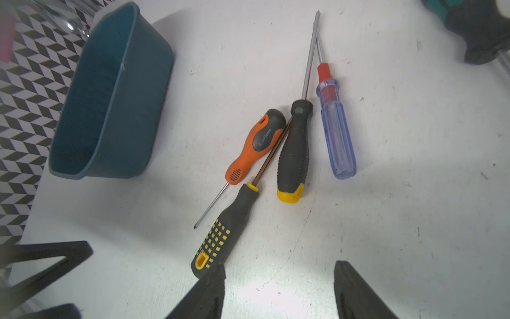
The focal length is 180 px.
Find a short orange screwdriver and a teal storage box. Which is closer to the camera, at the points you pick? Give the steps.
Short orange screwdriver: at (264, 134), depth ≈ 16.7 cm
Teal storage box: at (107, 127), depth ≈ 21.5 cm
Comparison: 16.7 < 21.5
Answer: short orange screwdriver
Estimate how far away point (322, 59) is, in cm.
17.4
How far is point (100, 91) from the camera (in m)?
0.33
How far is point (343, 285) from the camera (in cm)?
7.9
